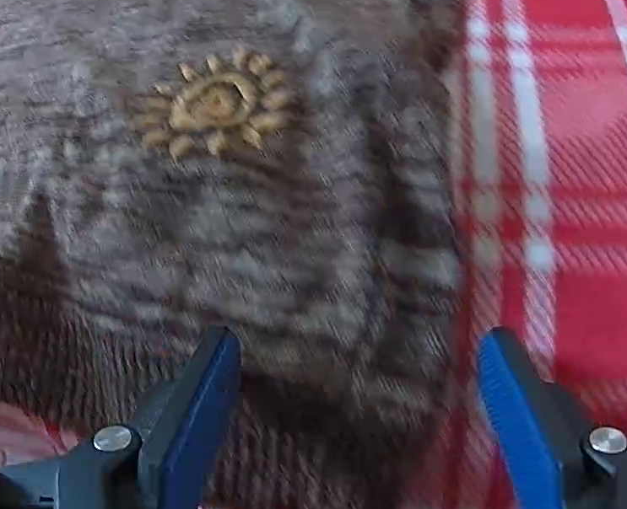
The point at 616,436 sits 0.072 meters from the camera.
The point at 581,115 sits 0.139 meters from the camera.
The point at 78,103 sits 0.199 meters from the camera.
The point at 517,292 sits 0.125 meters from the camera.
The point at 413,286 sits 0.131 meters from the camera.
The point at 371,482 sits 0.120 meters from the camera.
